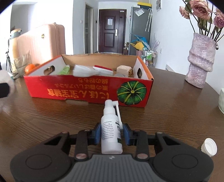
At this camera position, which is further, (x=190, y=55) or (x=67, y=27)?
(x=67, y=27)

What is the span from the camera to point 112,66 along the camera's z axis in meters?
0.40

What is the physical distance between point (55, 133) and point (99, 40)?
4.83 metres

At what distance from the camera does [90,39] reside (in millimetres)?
3391

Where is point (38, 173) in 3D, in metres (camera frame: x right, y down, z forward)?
(-0.038, 0.037, 0.033)

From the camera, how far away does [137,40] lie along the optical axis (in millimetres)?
2216

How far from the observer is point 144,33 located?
2.29m

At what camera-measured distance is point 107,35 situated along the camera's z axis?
389.2 centimetres

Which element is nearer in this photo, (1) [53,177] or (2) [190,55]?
(1) [53,177]

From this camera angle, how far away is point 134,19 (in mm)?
2096

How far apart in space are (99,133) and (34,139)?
0.13m

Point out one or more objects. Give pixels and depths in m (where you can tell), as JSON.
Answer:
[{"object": "green bottle", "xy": [64, 70], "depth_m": 0.336}, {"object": "white spray bottle", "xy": [111, 131], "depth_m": 0.126}, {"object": "white cap", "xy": [209, 147]}, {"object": "wooden table", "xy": [42, 119], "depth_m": 0.184}, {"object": "red cardboard box", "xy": [87, 89], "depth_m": 0.210}, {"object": "brown wrapped block", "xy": [124, 70], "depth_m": 0.339}]

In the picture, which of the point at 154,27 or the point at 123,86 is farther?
the point at 154,27

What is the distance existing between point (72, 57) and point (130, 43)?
2481 millimetres

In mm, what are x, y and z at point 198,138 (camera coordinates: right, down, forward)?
(182, 79, 153)

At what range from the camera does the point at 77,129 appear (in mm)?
174

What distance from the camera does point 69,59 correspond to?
0.39 m

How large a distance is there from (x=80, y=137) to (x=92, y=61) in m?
0.37
